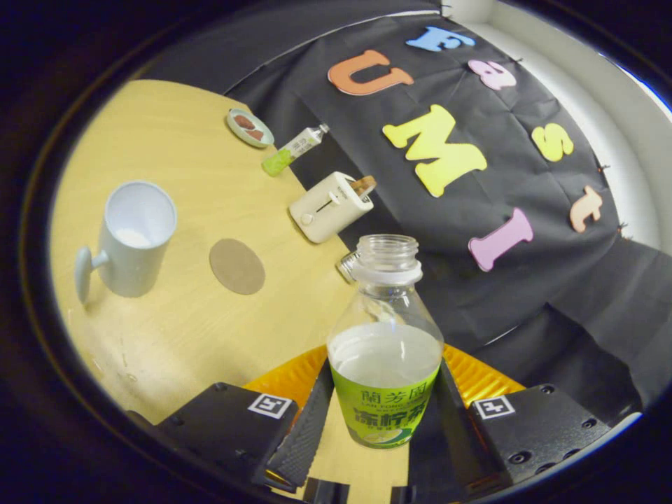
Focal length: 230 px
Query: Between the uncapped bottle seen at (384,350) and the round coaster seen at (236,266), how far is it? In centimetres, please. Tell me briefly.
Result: I get 30.3 cm.
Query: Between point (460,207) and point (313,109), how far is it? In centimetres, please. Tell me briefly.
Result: I get 69.3 cm.
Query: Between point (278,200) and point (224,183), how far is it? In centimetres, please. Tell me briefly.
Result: I get 17.8 cm.
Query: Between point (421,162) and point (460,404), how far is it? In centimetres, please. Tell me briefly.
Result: I get 79.1 cm.
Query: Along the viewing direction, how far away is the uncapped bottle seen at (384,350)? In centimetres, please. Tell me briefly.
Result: The uncapped bottle seen at (384,350) sits about 8.5 cm away.
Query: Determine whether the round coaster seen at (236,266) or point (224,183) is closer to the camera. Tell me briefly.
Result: The round coaster seen at (236,266), it seems.
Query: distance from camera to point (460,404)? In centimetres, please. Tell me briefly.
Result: It's 5.6 cm away.
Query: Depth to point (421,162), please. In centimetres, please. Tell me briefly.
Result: It's roughly 67.9 cm from the lens.
